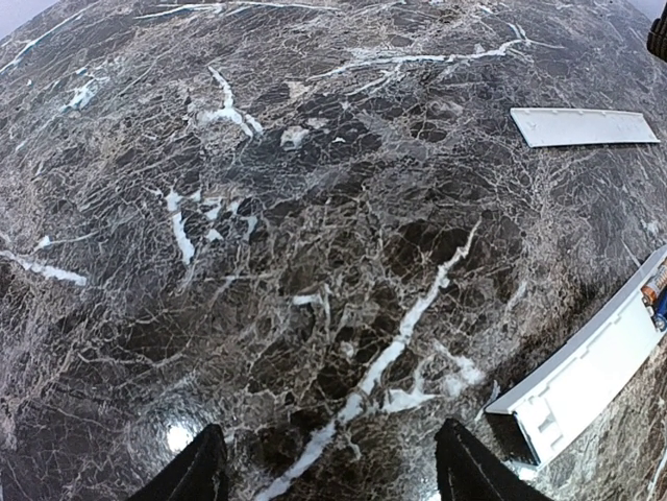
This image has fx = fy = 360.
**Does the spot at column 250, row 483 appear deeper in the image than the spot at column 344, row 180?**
No

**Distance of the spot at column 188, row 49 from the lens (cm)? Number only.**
20

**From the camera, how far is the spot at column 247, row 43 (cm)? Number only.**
20

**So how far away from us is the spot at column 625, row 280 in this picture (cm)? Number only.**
14

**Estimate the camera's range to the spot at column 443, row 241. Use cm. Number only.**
15

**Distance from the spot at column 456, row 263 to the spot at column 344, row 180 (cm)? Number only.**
6

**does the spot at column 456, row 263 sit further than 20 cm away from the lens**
No

